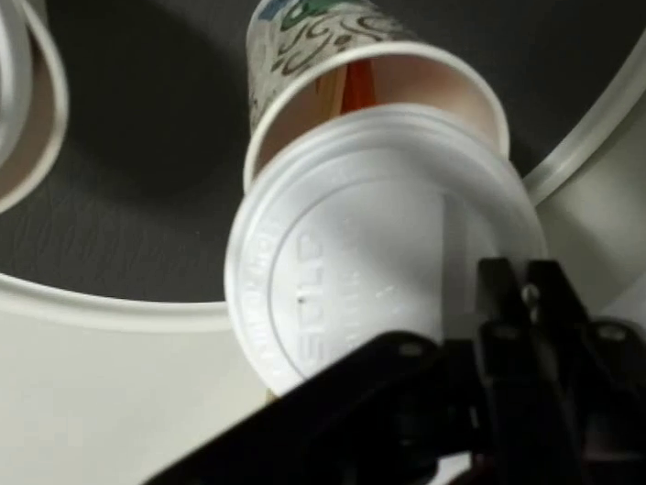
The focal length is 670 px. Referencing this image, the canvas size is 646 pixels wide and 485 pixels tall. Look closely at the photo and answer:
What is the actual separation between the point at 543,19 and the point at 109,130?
210 millimetres

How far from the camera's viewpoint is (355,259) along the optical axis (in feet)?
0.568

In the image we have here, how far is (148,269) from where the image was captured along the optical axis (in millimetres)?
360

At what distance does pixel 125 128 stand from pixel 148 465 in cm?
26.9

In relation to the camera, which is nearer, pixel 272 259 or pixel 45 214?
pixel 272 259

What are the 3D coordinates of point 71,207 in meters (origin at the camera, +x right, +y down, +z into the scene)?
(-0.117, -0.016, 0.329)

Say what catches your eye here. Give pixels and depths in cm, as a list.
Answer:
- white lid (372, 251): 17.3 cm

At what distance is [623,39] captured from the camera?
0.333 m

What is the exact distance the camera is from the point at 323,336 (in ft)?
0.584

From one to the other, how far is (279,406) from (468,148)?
91 mm

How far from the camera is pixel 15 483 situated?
465 millimetres

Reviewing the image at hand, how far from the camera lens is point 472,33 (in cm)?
31.5

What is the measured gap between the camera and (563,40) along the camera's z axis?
32.7 cm

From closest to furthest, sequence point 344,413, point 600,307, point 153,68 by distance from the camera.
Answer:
point 344,413
point 153,68
point 600,307

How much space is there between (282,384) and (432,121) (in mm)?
80

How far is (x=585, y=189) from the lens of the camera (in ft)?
1.231

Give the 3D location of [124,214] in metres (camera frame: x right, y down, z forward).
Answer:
(-0.095, -0.013, 0.338)

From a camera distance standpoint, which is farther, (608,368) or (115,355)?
(115,355)
